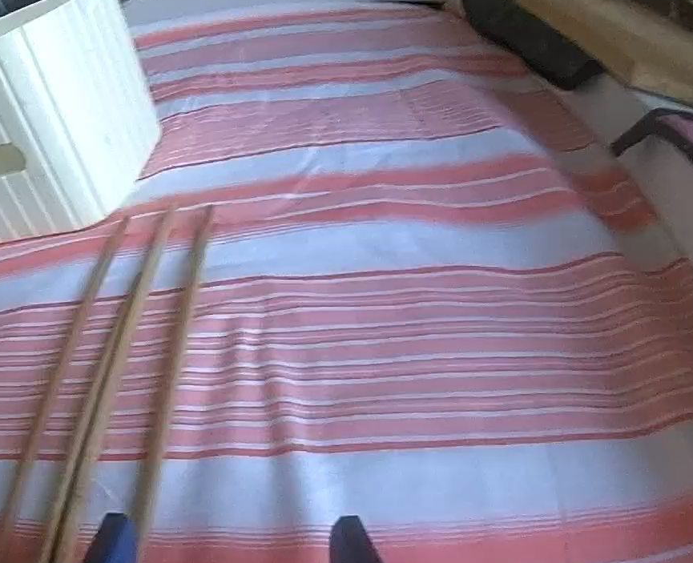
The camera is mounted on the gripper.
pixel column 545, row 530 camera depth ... 5.2 in
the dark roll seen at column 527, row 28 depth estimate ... 13.8 in
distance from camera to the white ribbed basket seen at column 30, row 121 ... 7.8 in
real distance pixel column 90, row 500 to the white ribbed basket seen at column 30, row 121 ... 7.2 in
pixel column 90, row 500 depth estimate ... 5.5 in
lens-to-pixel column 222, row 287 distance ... 8.2 in
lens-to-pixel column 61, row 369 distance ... 6.9 in
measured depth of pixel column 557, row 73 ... 12.1 in
